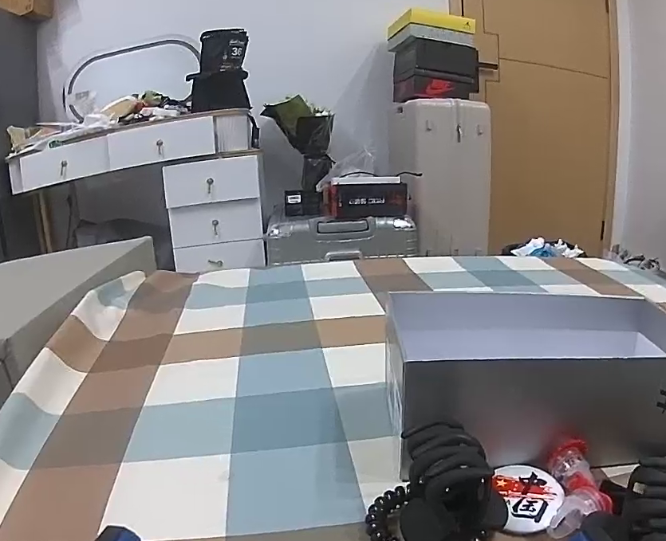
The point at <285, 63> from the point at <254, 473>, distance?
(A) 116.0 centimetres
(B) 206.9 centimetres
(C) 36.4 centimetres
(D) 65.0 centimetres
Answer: B
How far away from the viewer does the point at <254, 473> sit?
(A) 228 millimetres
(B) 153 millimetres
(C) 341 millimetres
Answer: A
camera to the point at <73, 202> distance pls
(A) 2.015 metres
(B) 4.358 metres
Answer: A
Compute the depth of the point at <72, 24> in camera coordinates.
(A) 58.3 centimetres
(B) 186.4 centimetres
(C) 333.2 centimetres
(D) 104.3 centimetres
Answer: B
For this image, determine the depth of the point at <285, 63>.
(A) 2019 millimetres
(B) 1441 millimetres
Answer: A
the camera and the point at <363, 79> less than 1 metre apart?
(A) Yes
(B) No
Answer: B
